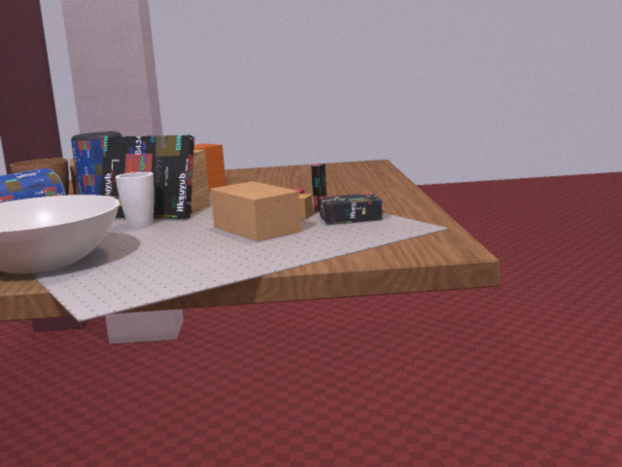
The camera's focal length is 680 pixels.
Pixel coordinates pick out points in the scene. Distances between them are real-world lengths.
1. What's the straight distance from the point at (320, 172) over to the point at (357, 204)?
9.1 centimetres
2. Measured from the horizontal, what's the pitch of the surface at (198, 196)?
90°
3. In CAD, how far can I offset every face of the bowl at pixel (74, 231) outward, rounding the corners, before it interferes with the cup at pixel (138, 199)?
5.7 centimetres
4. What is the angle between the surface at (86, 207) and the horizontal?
64°
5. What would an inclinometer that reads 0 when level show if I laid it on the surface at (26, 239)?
66°
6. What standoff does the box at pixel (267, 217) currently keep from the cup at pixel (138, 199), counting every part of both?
8.5 centimetres
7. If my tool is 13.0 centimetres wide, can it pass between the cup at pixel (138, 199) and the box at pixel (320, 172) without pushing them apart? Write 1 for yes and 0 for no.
1
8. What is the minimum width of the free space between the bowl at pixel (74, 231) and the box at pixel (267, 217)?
12.2 centimetres
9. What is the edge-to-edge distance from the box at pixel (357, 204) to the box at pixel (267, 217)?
4.0 centimetres
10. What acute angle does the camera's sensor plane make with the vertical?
14°
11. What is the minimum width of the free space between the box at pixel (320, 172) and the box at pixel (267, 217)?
7.6 centimetres
